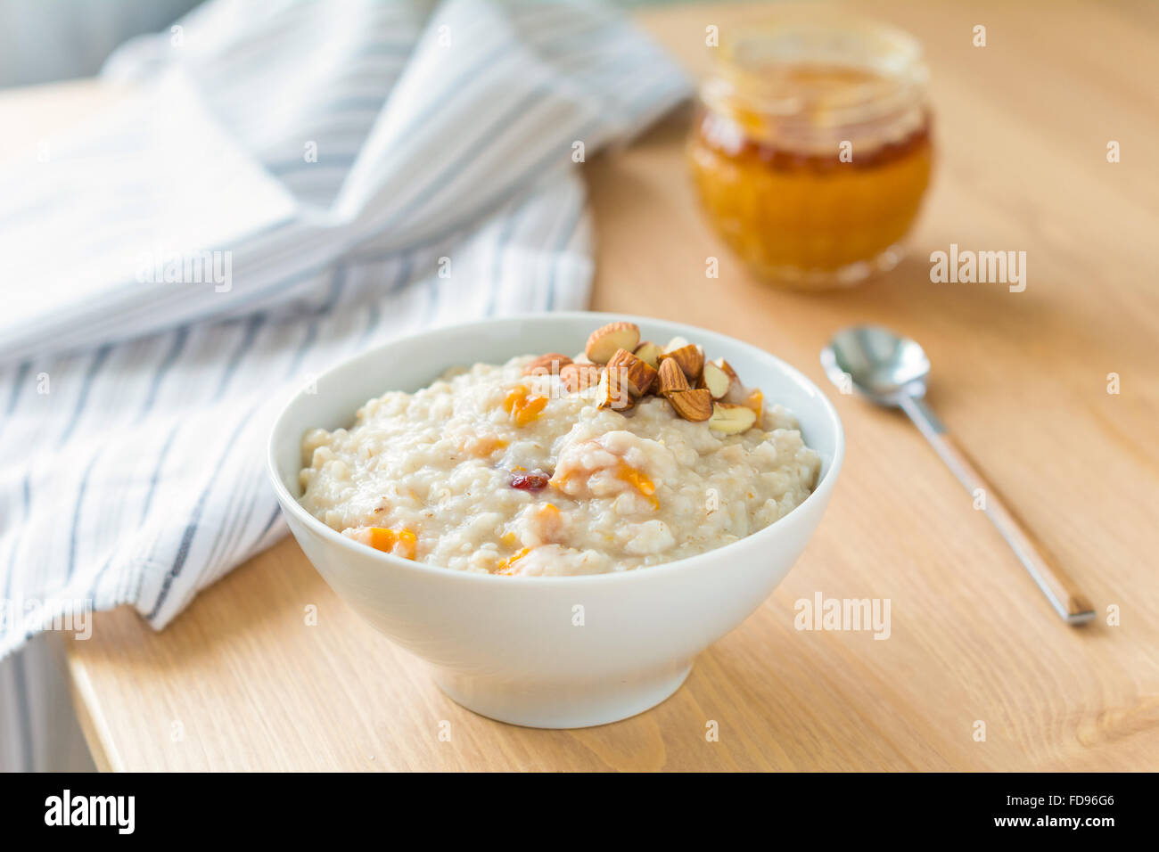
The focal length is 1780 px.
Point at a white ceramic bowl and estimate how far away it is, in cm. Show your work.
Pixel: (547, 615)
Endpoints: (283, 508), (775, 582)
Size in pixels = sqrt((775 - 283)**2 + (582 - 508)**2) = 498 px
Physical size ~ 11.5 cm
Distance from the camera = focal length * physical size / size in pixels = 1780 * 11.5 / 498 = 41.1 cm
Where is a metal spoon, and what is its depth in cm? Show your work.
Pixel: (907, 390)
Endpoints: (846, 328), (1088, 620)
Size in pixels = sqrt((1088 - 846)**2 + (620 - 328)**2) = 379 px
Physical size ~ 11.5 cm
Distance from the camera = focal length * physical size / size in pixels = 1780 * 11.5 / 379 = 54.0 cm
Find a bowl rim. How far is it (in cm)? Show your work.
Pixel: (553, 579)
Endpoints: (270, 478), (841, 450)
Size in pixels = sqrt((841 - 270)**2 + (478 - 450)**2) = 572 px
Physical size ~ 13.0 cm
Distance from the camera = focal length * physical size / size in pixels = 1780 * 13.0 / 572 = 40.5 cm
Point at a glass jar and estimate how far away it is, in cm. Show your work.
Pixel: (814, 146)
Endpoints: (802, 288), (826, 19)
Size in pixels = sqrt((826 - 802)**2 + (288 - 19)**2) = 270 px
Physical size ~ 8.8 cm
Distance from the camera = focal length * physical size / size in pixels = 1780 * 8.8 / 270 = 58.0 cm
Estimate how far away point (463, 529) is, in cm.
41.4
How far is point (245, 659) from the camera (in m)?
0.453
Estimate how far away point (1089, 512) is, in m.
0.489
